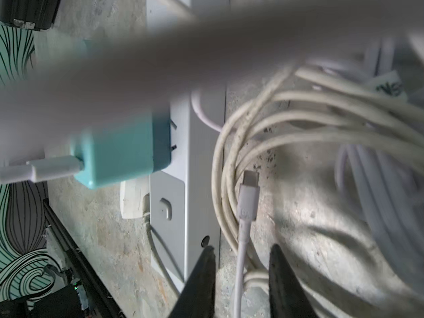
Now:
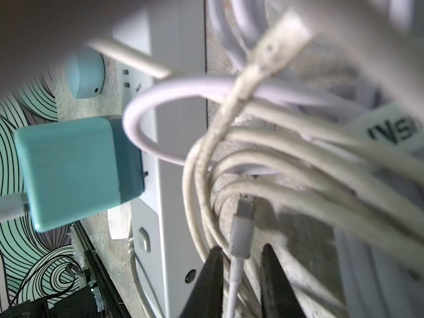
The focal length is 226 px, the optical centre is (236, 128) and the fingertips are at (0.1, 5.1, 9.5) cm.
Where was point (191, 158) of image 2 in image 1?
[231, 121]
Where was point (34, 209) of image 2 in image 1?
[89, 167]
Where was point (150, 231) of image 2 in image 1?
[173, 200]
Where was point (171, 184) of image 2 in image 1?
[200, 152]
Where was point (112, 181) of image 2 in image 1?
[148, 151]
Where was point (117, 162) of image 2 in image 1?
[153, 134]
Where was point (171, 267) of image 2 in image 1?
[192, 228]
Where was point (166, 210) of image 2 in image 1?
[193, 176]
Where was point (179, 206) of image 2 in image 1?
[206, 171]
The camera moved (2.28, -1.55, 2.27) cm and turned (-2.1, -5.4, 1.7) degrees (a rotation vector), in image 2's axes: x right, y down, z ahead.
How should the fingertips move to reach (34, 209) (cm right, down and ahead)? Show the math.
In image 1: (89, 167)
Lens distortion: small
With the camera's turn undone = (89, 167) rotated by (2.1, 5.4, -1.7) degrees = (119, 160)
Parallax in x = 119 - 34 = 85 px
Pixels from centre = 119 - 236 = -117 px
Depth = (focal length × move right - pixels from centre × move ahead) / parallax = (226 × 2.28 - (-117) × 2.27) / 85 = (515.28 - (-265.59)) / 85 = 780.87 / 85 = 9.2 cm
Right of the camera ≈ -8.3 cm
Down from the camera ≈ 3.1 cm
Offset = (right, down, depth) - fingertips = (-8.3, 3.1, 9.2) - (0.1, 5.1, 9.5) = (-8.4, -2.0, -0.3) cm
Between the fingers? no
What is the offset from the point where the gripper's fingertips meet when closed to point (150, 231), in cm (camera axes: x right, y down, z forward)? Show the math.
In image 1: (173, 200)
Lens distortion: small
With the camera's turn undone = (173, 200) rotated by (2.1, 5.4, -1.7) degrees = (198, 191)
Parallax in x = 198 - 150 = 48 px
Pixels from centre = 198 - 236 = -38 px
Depth = (focal length × move right - pixels from centre × move ahead) / parallax = (226 × 2.28 - (-38) × 2.27) / 48 = (515.28 - (-86.26)) / 48 = 601.54 / 48 = 12.5 cm
Right of the camera ≈ -4.8 cm
Down from the camera ≈ 5.3 cm
Offset = (right, down, depth) - fingertips = (-4.8, 5.3, 12.5) - (0.1, 5.1, 9.5) = (-4.9, 0.2, 3.0) cm
Between the fingers? no
